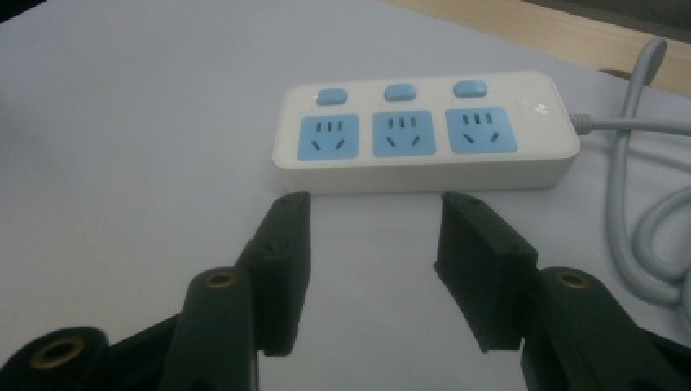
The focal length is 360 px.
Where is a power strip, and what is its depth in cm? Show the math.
Pixel: (471, 132)
Endpoints: (275, 138), (573, 128)
Size in the image = √((573 − 275)² + (138 − 128)²) = 298 px
Real size ≈ 16.6 cm
Distance from the camera = focal length × real size ÷ size in the image = 360 × 16.6 ÷ 298 = 20.1 cm
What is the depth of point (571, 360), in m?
0.053
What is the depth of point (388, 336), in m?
0.171
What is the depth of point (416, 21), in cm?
31.2
